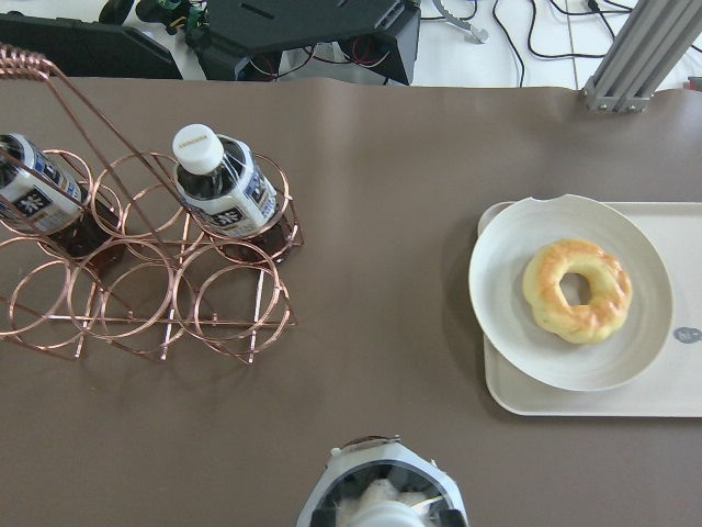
What distance is the cap seen at x=199, y=148 from the camera at?
A) 13 inches
B) 9 inches
-> A) 13 inches
Test: the cap seen at x=199, y=148 width greater than 3 inches?
A) No
B) Yes
-> A) No
